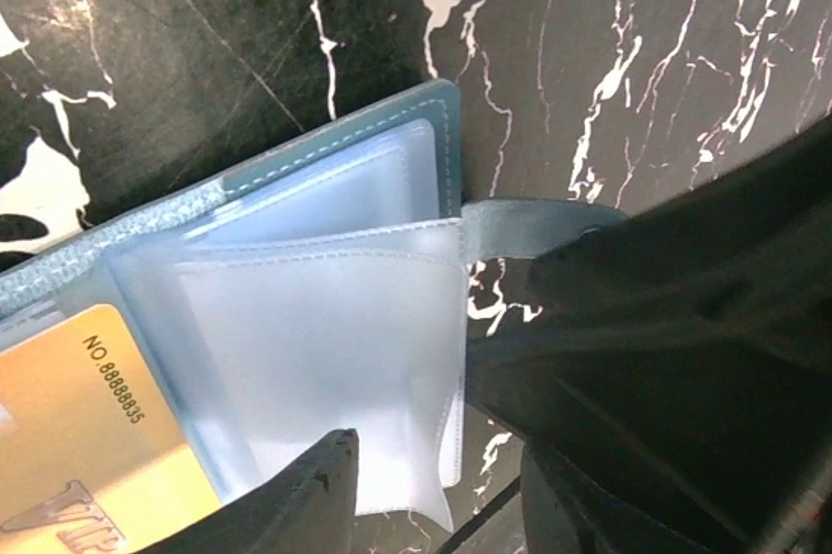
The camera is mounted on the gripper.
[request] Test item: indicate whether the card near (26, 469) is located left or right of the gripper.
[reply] left
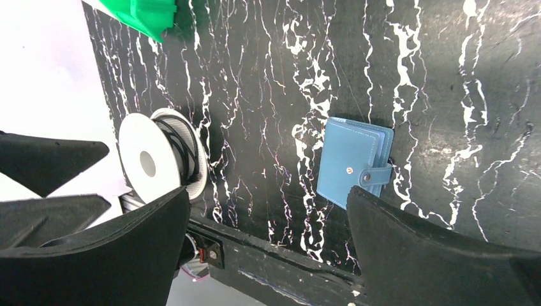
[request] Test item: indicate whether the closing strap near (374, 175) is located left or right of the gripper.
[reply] right
